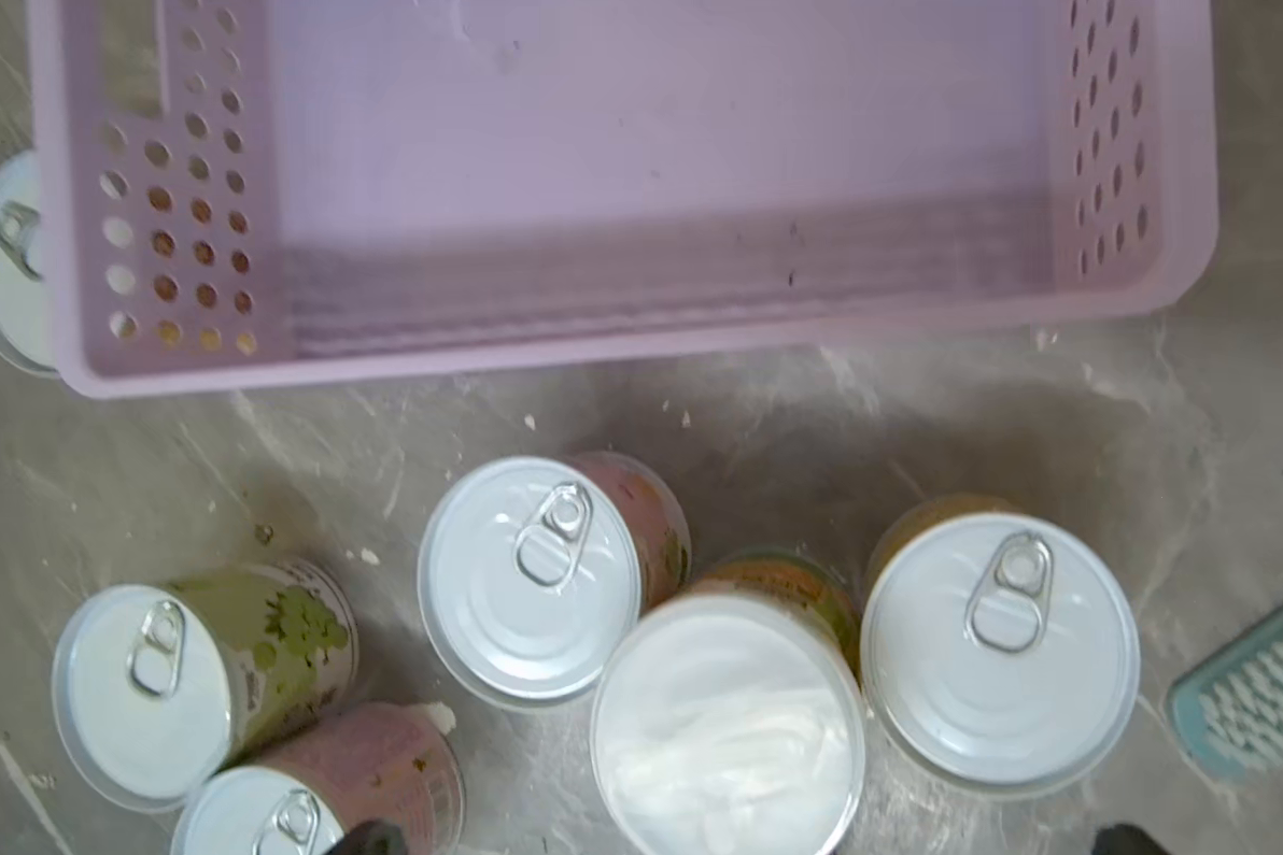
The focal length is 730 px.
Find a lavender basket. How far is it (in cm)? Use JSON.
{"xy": [630, 81], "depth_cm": 28.4}
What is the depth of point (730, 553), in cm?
28.1
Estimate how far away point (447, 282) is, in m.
0.30
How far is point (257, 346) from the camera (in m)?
0.30
